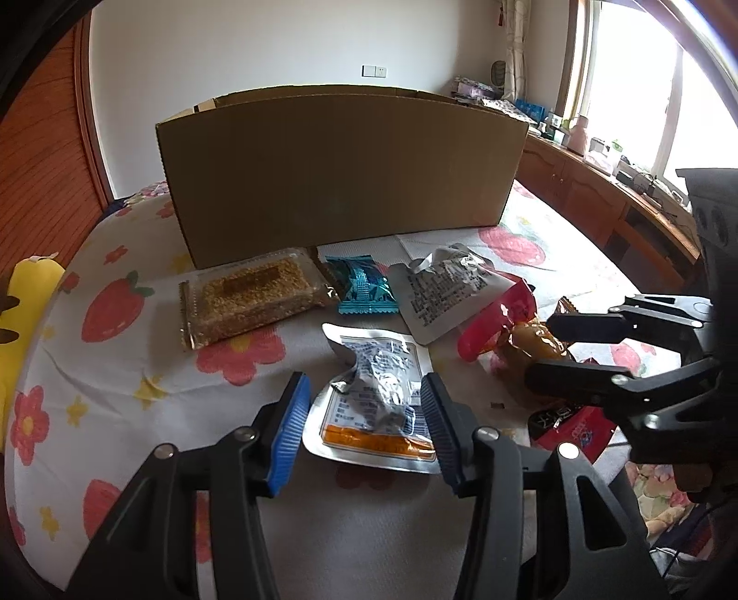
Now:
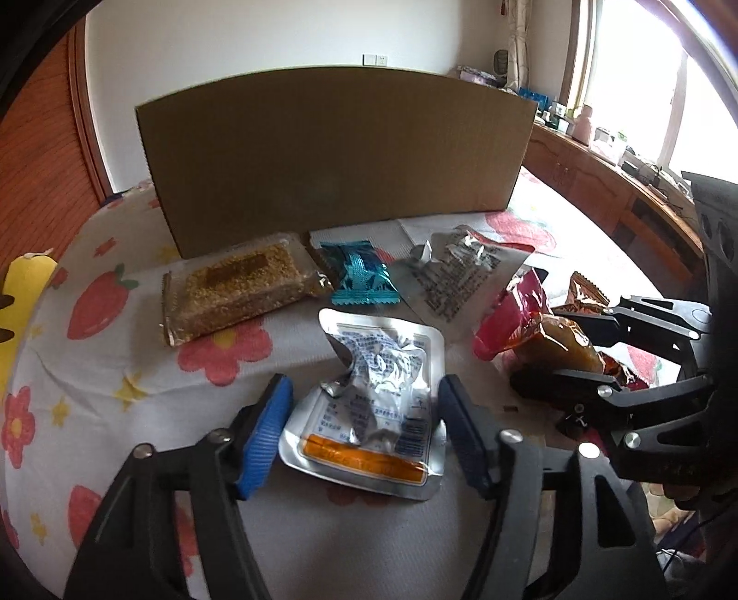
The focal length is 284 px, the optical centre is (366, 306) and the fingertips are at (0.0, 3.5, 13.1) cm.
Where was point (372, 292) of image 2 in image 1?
[374, 302]
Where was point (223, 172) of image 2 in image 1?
[239, 190]
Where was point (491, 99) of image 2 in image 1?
[486, 122]
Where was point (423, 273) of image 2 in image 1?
[419, 284]
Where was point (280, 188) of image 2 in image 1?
[290, 206]
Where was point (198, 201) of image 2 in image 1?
[213, 216]
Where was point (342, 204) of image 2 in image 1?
[346, 221]
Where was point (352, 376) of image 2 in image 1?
[357, 374]
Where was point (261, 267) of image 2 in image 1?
[274, 279]
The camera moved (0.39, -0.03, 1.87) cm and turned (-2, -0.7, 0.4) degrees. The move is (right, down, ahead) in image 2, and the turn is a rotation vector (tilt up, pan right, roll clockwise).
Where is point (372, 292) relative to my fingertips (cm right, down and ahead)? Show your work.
Same point in image 1: (374, 302)
Lens distortion: small
Corrected for the turn = (374, 302) rotated by (2, 0.7, -0.4) degrees = (377, 292)
Disparity in x = 377 − 372 = 5 px, too small to triangulate
Depth by eye ≈ 15.6 cm
Right of the camera = (x − centre x) × depth ÷ focal length = (372 − 366) × 15.6 ÷ 284 = 0.3 cm
Down from the camera = (y − centre y) × depth ÷ focal length = (292 − 306) × 15.6 ÷ 284 = -0.8 cm
Offset = (right, down, depth) − fingertips = (0.3, -0.8, 15.6) − (0.0, 3.5, 13.1) = (0.3, -4.3, 2.5) cm
Would the fingertips close on that exact spot? no
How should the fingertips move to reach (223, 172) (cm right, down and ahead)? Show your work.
Same point in image 1: (239, 190)
Lens distortion: too large to triangulate
Depth by eye ≈ 14.6 cm
Right of the camera ≈ -8.9 cm
Down from the camera ≈ -8.3 cm
Offset = (right, down, depth) − fingertips = (-8.9, -8.3, 14.6) − (0.0, 3.5, 13.1) = (-8.9, -11.8, 1.5) cm
Would the fingertips close on that exact spot? no
